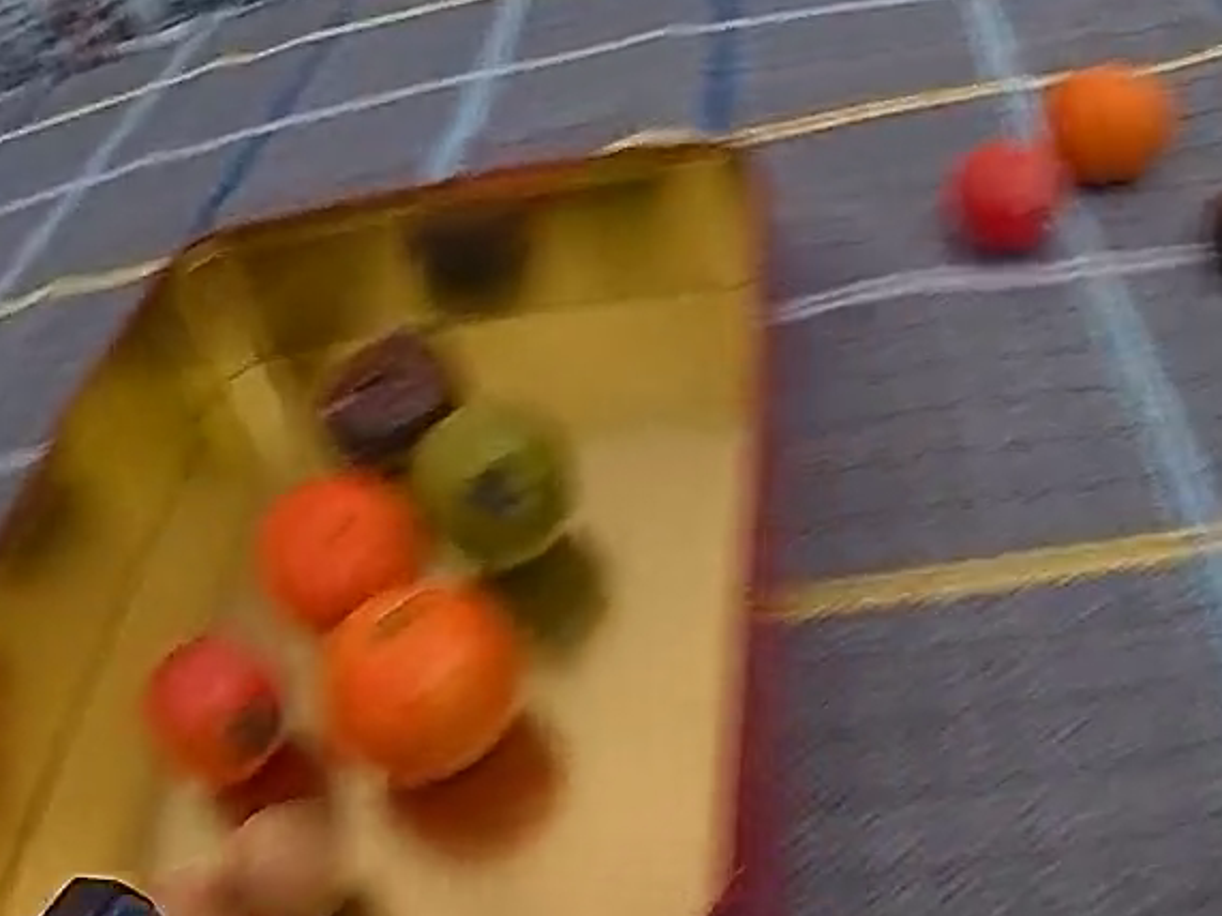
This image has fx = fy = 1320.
Query: Were the wrist camera rolled upside down about its lens axis, would the small red tomato at [212, 703] show up to the left or right of the orange at [426, 675]?
(a) left (b) right
Result: b
Query: To approach the orange at [426, 675] from the side facing the small red tomato at [212, 703], do I come in from the left or right, in the camera view?
(a) right (b) left
Result: b
